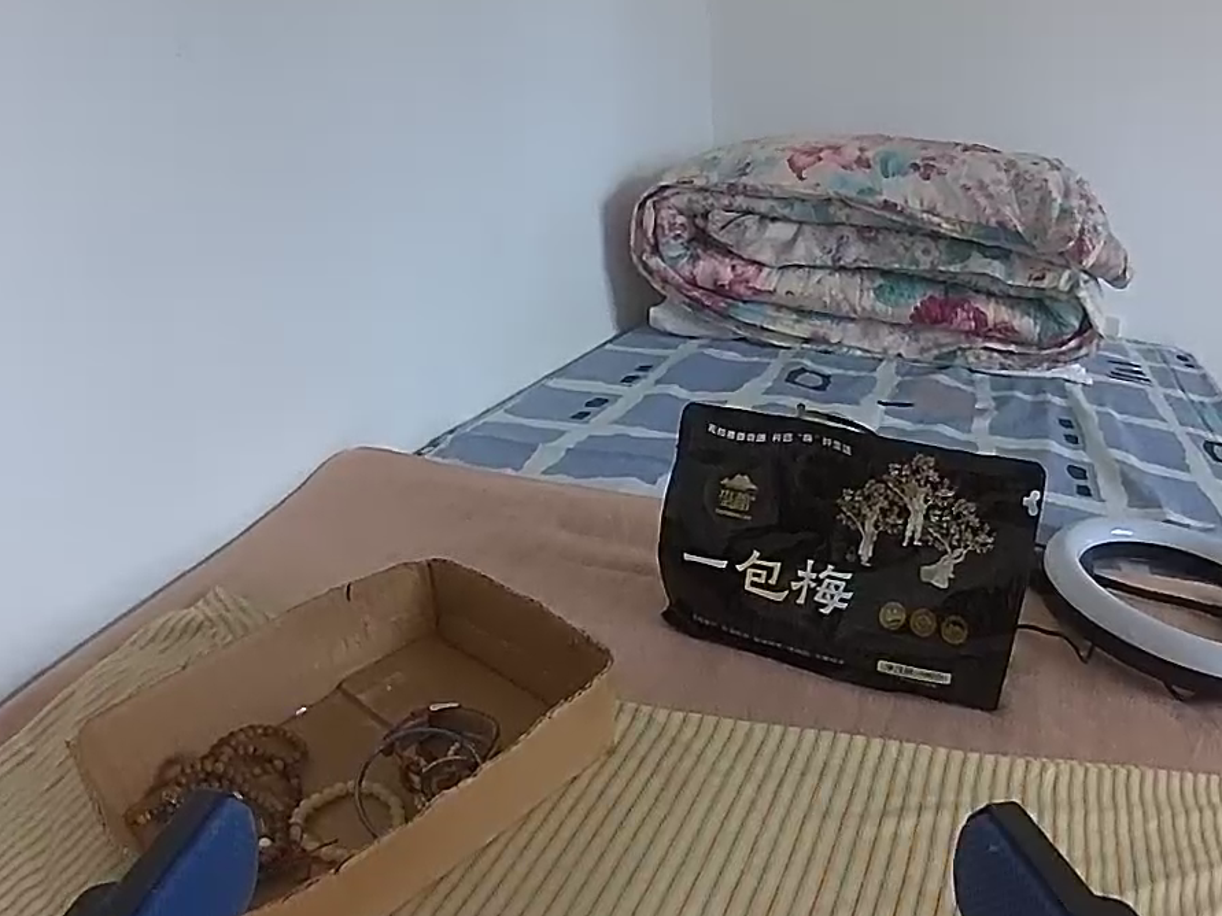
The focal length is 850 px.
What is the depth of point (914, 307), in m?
1.14
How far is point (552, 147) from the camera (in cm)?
106.6
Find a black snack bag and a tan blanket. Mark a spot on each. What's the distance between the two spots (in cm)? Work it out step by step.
Black snack bag: pixel (846, 587), depth ~ 50.3 cm
Tan blanket: pixel (454, 502), depth ~ 74.7 cm
Offset across the image ~ 28.8 cm
Depth offset = 74.7 - 50.3 = 24.4 cm
Distance = sqrt(offset across the image**2 + depth offset**2) = sqrt(28.8**2 + 24.4**2) = 37.7 cm
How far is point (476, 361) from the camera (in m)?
1.01
